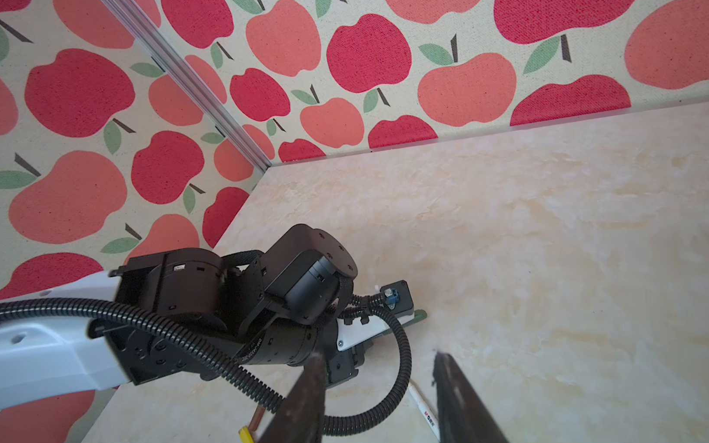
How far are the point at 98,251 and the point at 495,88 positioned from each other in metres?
0.873

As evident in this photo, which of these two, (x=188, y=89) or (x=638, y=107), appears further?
(x=188, y=89)

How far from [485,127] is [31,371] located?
0.657 m

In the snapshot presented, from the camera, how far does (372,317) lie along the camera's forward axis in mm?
324

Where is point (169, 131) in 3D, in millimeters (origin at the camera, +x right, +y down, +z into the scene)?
(-470, -219, 783)

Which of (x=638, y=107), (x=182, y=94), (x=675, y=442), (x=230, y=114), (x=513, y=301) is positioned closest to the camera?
(x=675, y=442)

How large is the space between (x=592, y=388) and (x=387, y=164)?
1.594 ft

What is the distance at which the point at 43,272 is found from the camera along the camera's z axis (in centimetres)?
61.7

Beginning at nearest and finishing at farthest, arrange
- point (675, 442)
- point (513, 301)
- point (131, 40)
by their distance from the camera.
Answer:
point (675, 442), point (513, 301), point (131, 40)

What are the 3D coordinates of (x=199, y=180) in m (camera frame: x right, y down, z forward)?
(-0.423, -0.109, 0.843)

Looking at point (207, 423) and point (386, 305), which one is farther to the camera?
point (207, 423)

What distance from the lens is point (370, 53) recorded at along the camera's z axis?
56.4cm

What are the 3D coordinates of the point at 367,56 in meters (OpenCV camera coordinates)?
(0.029, -0.312, 0.570)

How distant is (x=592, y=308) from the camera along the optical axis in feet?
1.018

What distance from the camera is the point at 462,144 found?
562 millimetres

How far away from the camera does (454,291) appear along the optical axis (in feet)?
1.327

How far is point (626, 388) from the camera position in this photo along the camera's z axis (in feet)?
0.866

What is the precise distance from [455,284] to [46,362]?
1.283 ft

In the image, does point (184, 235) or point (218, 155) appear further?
point (218, 155)

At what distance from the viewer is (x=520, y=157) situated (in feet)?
1.551

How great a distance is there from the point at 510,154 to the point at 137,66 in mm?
858

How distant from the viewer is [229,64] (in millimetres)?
729

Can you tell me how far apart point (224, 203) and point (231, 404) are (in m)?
0.552
